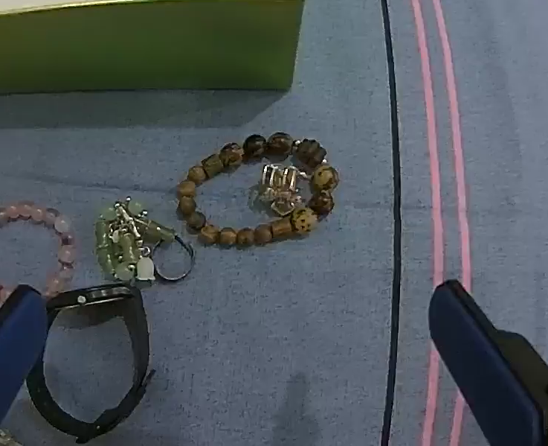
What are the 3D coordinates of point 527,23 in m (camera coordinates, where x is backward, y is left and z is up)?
(-0.245, -0.169, 0.122)

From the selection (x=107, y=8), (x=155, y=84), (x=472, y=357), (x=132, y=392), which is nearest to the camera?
(x=472, y=357)

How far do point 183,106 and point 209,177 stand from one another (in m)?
0.041

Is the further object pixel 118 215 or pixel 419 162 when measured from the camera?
pixel 419 162

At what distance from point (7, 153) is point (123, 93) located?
72 millimetres

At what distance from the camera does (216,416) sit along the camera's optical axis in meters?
0.191

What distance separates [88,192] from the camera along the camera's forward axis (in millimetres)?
210

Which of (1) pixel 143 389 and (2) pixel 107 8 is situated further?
(1) pixel 143 389

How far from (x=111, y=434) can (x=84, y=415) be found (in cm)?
1.5

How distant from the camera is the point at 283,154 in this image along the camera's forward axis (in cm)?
21.6

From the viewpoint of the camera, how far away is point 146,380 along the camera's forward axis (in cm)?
19.3

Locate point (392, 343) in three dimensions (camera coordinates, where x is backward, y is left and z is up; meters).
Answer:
(-0.202, -0.054, -0.056)

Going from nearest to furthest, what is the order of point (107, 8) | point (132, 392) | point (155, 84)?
1. point (107, 8)
2. point (132, 392)
3. point (155, 84)

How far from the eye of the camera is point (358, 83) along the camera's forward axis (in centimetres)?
22.9

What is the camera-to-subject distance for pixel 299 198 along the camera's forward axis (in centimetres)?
20.5

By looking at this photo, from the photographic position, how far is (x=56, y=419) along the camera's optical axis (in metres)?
0.185

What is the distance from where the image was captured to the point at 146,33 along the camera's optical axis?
0.172 m

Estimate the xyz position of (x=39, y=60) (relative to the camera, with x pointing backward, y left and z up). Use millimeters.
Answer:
(-186, 111, 74)

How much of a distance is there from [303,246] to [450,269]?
0.073 m

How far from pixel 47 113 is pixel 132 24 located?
86 millimetres

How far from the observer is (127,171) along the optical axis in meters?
0.213

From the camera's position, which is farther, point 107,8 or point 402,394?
point 402,394

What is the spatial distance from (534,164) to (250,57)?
0.164 meters
